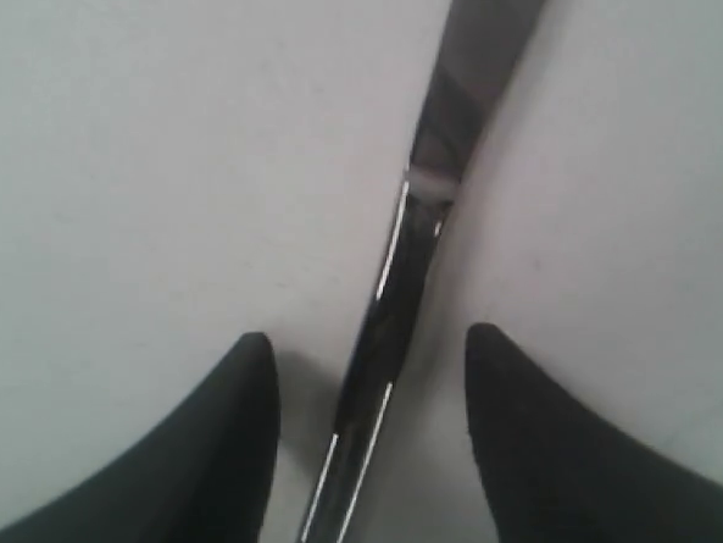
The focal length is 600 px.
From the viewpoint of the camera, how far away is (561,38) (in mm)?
119

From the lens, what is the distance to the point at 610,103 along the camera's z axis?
0.122m

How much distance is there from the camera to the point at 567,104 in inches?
4.78

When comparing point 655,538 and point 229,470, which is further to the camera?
point 229,470

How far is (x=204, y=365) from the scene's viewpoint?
128 millimetres

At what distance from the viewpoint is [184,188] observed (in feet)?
0.397

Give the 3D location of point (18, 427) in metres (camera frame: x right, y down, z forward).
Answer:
(-0.073, 0.033, 0.130)

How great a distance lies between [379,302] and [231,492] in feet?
0.165

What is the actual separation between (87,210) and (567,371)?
4.18 inches

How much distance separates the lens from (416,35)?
0.386ft

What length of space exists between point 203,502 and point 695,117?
0.117m

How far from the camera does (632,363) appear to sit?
133mm

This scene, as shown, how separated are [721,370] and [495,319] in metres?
0.052

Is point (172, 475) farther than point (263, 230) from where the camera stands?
No

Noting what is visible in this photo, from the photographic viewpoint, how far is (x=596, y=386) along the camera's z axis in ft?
0.437

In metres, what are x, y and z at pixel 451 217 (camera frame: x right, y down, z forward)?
(0.019, -0.011, 0.124)

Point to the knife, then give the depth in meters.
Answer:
[393,295], 0.126 meters
